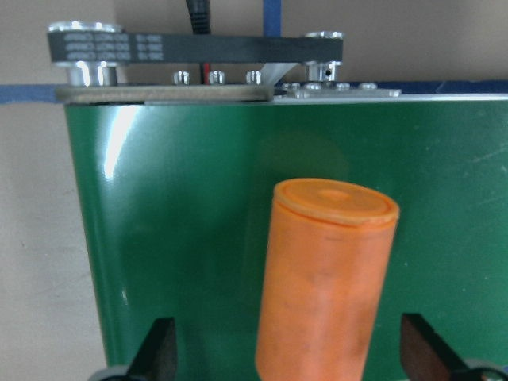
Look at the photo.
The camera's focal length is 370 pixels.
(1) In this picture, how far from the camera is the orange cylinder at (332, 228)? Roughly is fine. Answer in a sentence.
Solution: The distance from the camera to the orange cylinder is 124 mm.
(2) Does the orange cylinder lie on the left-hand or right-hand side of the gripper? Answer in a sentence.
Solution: Relative to my fingers, the orange cylinder is on my right.
